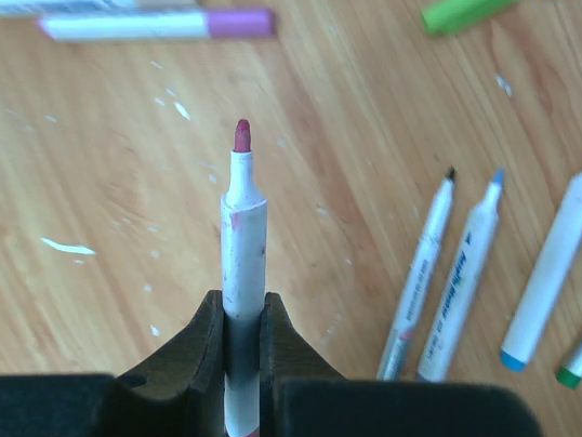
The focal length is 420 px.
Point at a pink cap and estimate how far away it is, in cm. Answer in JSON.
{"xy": [226, 23], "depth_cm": 19.4}
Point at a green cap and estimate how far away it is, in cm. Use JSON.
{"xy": [459, 10], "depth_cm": 17.4}
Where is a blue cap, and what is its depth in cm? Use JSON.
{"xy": [510, 361], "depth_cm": 20.0}
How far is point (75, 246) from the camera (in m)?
0.247
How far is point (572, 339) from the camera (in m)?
0.200
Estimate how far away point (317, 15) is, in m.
0.195
